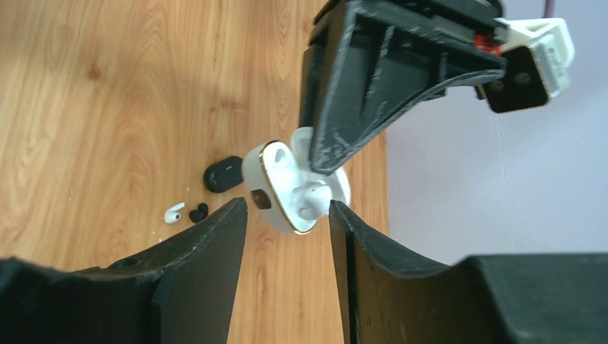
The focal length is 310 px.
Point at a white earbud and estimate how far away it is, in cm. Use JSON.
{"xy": [315, 198], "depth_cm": 16.0}
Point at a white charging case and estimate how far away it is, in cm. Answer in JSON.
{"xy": [277, 173], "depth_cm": 16.3}
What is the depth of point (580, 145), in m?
0.479
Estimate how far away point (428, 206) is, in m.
0.637
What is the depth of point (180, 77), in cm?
40.0
